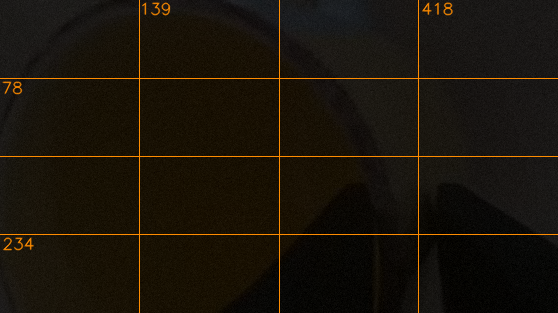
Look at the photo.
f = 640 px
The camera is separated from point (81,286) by 120 millimetres.
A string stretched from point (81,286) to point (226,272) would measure 27 millimetres.
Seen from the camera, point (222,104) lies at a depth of 124 millimetres.
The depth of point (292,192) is 134 millimetres.
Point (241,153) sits 131 millimetres from the camera.
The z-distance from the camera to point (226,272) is 131 millimetres.
